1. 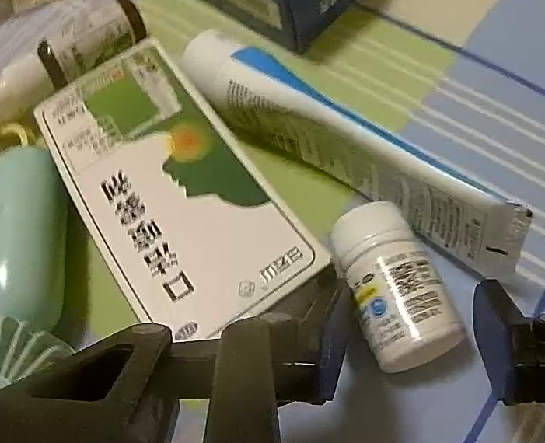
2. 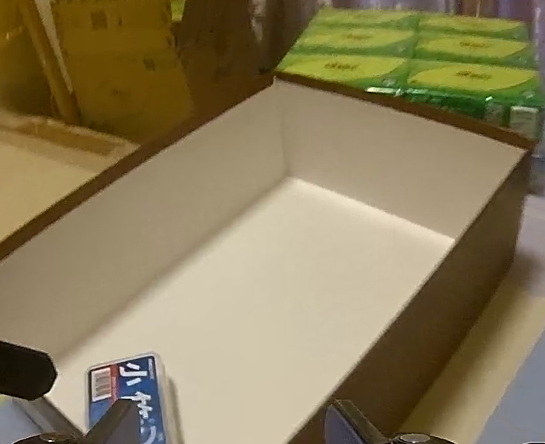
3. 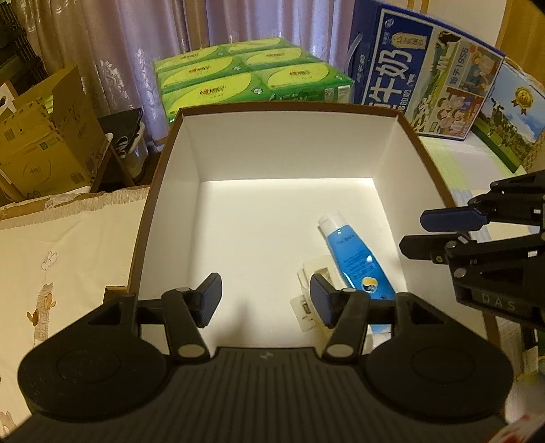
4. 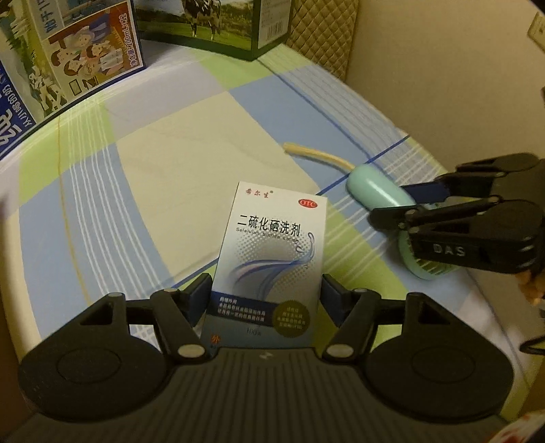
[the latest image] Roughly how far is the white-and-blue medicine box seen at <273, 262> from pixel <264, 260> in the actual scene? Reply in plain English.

I'd say 0.5 cm.

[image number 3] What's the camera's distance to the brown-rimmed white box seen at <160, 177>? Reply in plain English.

The camera is 19.3 cm from the brown-rimmed white box seen at <160, 177>.

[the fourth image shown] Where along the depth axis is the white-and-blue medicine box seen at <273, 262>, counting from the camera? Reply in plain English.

That's 13.2 cm.

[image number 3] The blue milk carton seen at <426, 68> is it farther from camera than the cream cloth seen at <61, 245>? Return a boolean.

false

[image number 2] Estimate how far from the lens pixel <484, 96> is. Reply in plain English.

It's about 48.4 cm away.

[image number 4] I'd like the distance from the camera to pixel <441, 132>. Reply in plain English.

About 63.2 cm.

